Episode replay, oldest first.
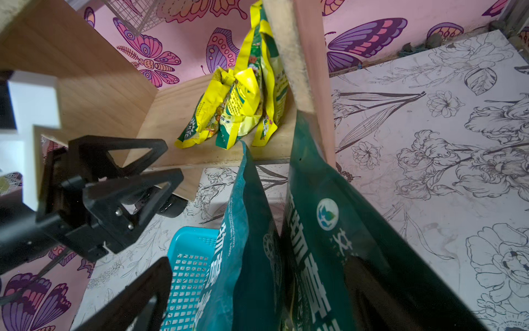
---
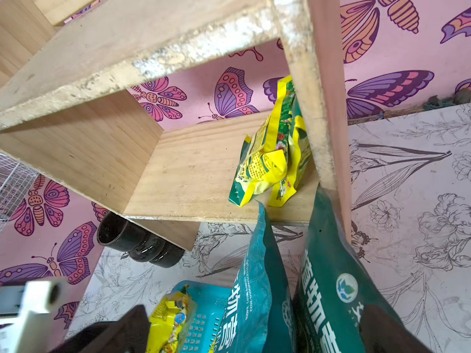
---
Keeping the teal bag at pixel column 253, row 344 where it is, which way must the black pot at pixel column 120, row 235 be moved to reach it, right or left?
right
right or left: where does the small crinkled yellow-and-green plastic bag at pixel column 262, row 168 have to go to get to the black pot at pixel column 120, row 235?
left
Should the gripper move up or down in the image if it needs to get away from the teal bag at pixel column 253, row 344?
up
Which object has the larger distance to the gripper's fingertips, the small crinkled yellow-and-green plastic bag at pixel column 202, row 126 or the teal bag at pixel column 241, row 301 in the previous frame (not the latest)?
small crinkled yellow-and-green plastic bag
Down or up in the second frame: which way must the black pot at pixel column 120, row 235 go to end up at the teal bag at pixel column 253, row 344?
down
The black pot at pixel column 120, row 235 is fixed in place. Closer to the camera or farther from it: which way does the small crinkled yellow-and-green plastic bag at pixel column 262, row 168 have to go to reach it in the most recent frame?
farther
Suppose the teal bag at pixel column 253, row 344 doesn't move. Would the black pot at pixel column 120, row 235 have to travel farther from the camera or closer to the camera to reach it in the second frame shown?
closer
